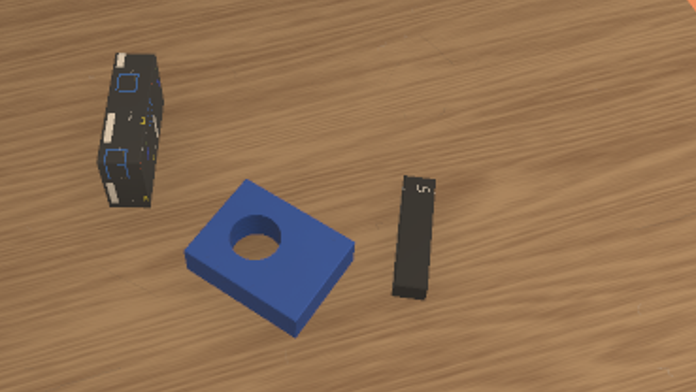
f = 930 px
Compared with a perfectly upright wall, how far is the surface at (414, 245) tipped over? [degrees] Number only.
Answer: 90
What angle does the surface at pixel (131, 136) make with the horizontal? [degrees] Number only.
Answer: 1
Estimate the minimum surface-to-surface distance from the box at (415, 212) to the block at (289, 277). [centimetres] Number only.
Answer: 2.2
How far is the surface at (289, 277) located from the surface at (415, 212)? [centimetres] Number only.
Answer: 8.2
